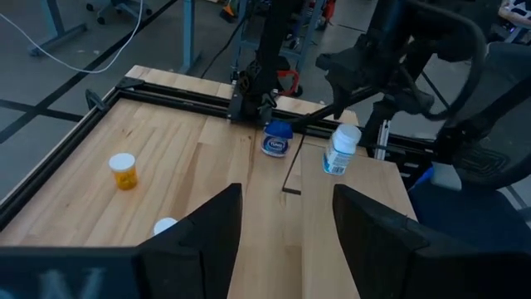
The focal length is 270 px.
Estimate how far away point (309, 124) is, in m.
0.78
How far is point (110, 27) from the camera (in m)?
3.10
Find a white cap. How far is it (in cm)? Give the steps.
Location: (122, 160)
Edges: (109, 162), (134, 162)
Apparent size = 134 - 109 = 25 px
True size ~ 4.5 cm
Depth = focal length * true size / apparent size = 270 * 4.5 / 25 = 48.6 cm
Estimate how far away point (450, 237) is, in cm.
6.6
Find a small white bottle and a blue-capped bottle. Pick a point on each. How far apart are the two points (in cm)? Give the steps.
Small white bottle: pixel (343, 141), depth ~ 44.6 cm
Blue-capped bottle: pixel (277, 138), depth ~ 65.4 cm
Offset across the image ~ 10.4 cm
Depth offset = 65.4 - 44.6 = 20.8 cm
Straight-line distance = sqrt(offset across the image**2 + depth offset**2) = sqrt(10.4**2 + 20.8**2) = 23.3 cm
